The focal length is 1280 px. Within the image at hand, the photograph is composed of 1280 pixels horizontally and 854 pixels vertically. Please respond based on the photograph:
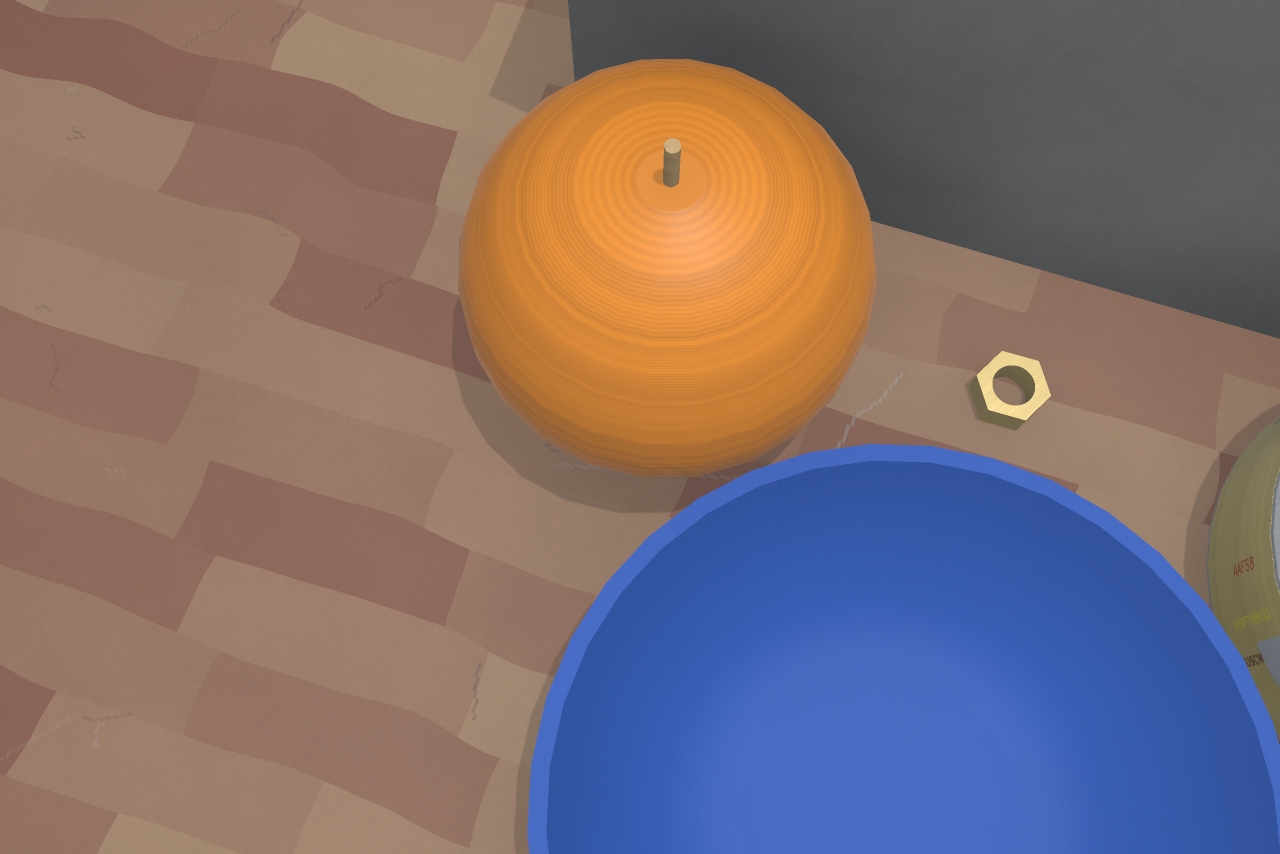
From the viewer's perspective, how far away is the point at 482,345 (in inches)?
8.49

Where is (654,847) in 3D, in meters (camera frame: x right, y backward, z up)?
(0.003, -0.222, -0.073)

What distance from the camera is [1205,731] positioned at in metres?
0.215

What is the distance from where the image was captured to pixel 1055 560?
0.226 m

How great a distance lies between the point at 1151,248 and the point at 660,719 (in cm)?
12.9

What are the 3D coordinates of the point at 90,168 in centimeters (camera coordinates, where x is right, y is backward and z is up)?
(-11.7, -27.3, 5.5)

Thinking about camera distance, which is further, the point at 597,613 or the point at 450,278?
the point at 450,278

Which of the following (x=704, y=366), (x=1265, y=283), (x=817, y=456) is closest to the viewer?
(x=704, y=366)

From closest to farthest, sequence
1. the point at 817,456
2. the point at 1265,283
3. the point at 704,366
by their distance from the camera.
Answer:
the point at 704,366 → the point at 817,456 → the point at 1265,283

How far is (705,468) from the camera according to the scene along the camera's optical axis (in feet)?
0.716

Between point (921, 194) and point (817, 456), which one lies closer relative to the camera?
point (817, 456)

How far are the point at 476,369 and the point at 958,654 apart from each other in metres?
0.108

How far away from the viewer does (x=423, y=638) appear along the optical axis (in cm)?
24.3

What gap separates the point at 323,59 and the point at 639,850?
0.586 ft

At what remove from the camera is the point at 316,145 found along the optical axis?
274mm

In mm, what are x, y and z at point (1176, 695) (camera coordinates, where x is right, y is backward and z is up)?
(91, -218, -46)

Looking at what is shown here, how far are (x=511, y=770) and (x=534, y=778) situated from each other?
3.2cm

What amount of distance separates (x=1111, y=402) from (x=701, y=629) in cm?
9.7

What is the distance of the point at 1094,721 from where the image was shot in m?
0.229

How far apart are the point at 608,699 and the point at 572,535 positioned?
1.58 inches

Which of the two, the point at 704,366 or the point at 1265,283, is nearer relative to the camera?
the point at 704,366

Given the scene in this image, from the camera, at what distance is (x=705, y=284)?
7.65 inches

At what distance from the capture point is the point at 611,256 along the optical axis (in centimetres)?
19.5
